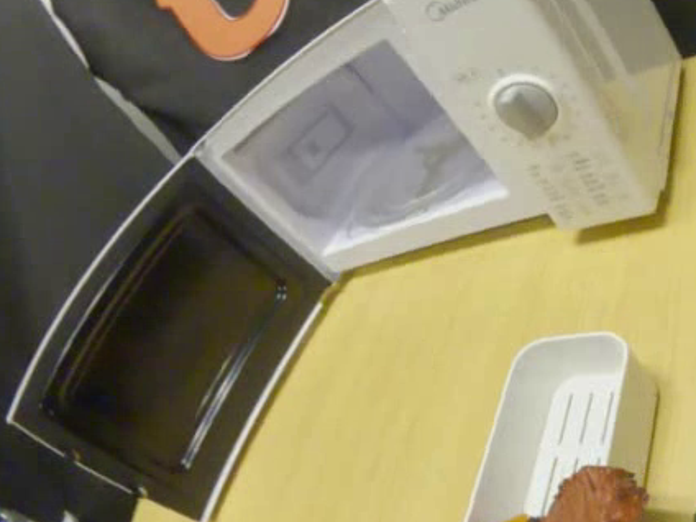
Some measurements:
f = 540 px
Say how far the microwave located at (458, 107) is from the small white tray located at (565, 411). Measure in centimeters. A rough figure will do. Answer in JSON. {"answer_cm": 23}
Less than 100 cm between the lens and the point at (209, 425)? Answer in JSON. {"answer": true}
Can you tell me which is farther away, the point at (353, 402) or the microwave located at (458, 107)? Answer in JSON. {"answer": "point at (353, 402)"}
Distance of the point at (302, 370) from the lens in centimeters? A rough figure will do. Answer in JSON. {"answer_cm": 54}
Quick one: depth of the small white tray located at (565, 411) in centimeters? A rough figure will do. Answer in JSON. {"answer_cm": 26}
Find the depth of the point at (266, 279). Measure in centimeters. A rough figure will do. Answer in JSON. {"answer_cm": 57}
